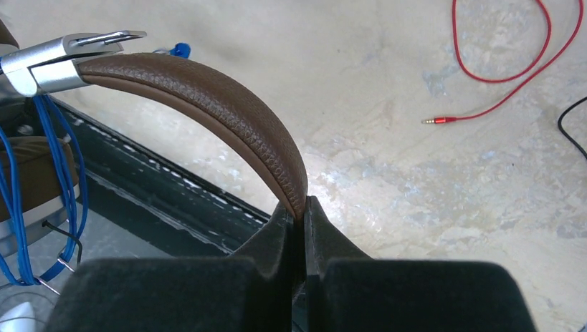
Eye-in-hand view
What's the depth of the spot at 211,167 in this frame? Answer in a sentence.
It's roughly 16.4 in from the lens.
What is the distance between the camera and the spot at 411,17? Answer in a sentence.
The camera is 13.8 in from the spot at 411,17.
Does the spot at 201,185 appear deeper in the image than the spot at 493,92? (Y/N)
Y
Depth of the spot at 546,28 from the viewer? Tell me briefly.
13.3 in.
